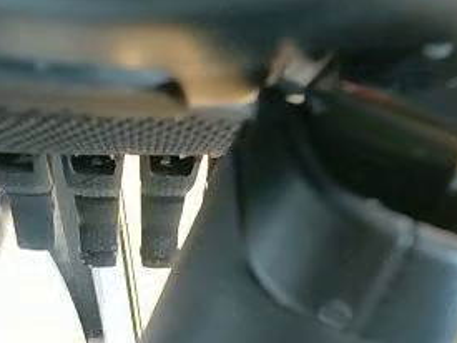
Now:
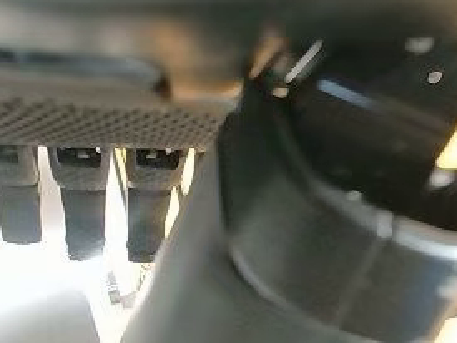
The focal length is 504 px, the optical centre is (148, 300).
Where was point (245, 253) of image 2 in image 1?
moved
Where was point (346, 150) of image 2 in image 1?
on the gripper
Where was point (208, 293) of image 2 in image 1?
moved
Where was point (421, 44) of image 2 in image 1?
on the gripper
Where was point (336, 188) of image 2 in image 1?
on the gripper
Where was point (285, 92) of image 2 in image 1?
on the gripper
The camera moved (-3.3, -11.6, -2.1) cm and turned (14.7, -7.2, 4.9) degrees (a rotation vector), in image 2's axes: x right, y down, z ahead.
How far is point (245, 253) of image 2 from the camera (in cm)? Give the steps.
In image 1: it moved, so can't triangulate
Depth by eye ≈ 5.6 cm
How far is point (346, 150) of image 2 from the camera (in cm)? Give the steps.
In image 1: it moves with the camera, so can't triangulate
Depth by eye ≈ 5.5 cm
